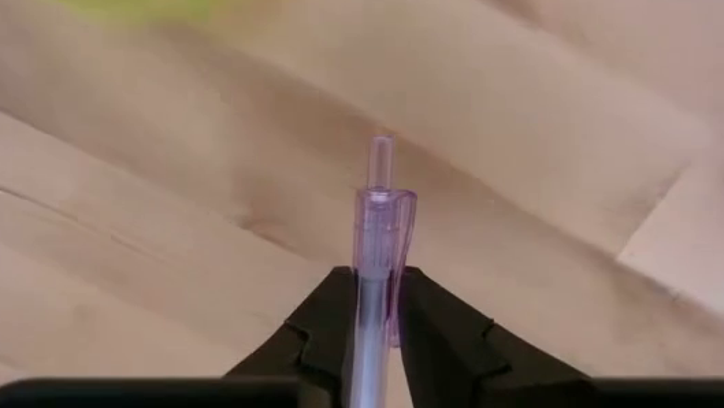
Query: At what distance from the camera does the spot at [227, 39] appear? Tell me briefly.
Result: It's roughly 12.1 cm from the lens.
Query: What is the range offset of the spot at [468, 282] behind the spot at [554, 7]? Tell me briefly.
Result: 2.4 cm farther.
Query: How far off is the translucent purple pen at [377, 238] from whoever took this picture? Tell me briefly.
Result: Around 11.3 cm.
Query: In this picture, how far from the camera is the spot at [721, 34]? Tell me briefly.
Result: Around 11.6 cm.
Query: does the spot at [550, 71] exceed 7.9 cm in distance from the camera
Result: Yes.
Query: The spot at [304, 144] is how far from the camera? Tell me briefly.
Result: Its depth is about 12.9 cm.
Query: Range to the spot at [28, 73]? Tell me briefly.
Result: About 12.5 cm.
Query: How long would a straight line from the translucent purple pen at [377, 238] to the spot at [468, 282] be? Tell me briefly.
Result: approx 4.3 cm
